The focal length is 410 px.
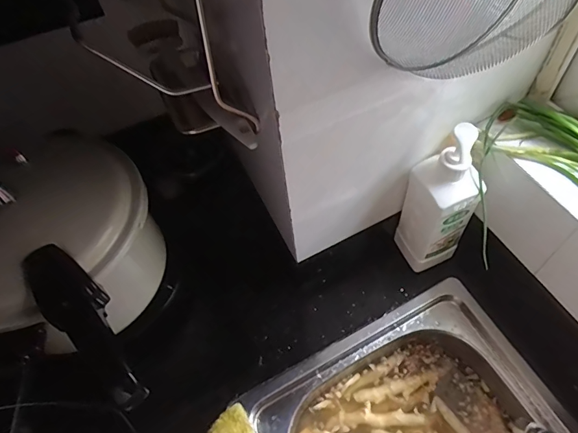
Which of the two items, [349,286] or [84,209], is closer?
[84,209]

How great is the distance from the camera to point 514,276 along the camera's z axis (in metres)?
0.635

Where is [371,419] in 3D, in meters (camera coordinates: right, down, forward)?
(0.132, 0.319, 0.655)

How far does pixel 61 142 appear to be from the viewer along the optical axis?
0.653m

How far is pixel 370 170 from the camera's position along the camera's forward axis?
0.540 meters

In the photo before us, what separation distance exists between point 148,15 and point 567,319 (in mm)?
757

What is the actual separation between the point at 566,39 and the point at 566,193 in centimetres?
19.1

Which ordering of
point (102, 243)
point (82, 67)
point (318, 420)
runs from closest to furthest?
point (102, 243)
point (82, 67)
point (318, 420)

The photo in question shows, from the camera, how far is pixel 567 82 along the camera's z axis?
0.516 m

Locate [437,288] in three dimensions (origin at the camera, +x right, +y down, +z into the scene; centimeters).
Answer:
(24.7, 11.9, 67.2)

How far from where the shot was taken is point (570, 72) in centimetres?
50.5

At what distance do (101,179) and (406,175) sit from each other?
442mm

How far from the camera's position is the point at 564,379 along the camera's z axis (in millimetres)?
596

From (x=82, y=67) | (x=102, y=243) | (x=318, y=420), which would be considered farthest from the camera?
(x=318, y=420)

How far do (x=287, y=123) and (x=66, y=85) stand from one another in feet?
1.368

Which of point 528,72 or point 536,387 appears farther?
point 536,387

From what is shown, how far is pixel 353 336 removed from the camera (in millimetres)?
645

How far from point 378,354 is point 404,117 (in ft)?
1.341

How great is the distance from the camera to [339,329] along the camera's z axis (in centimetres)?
65.7

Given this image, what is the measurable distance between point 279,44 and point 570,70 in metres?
0.415

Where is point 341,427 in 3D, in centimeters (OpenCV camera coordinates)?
(8.4, 32.9, 65.2)

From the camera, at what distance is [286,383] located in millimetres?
618

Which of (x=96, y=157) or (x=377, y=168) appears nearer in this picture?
(x=377, y=168)
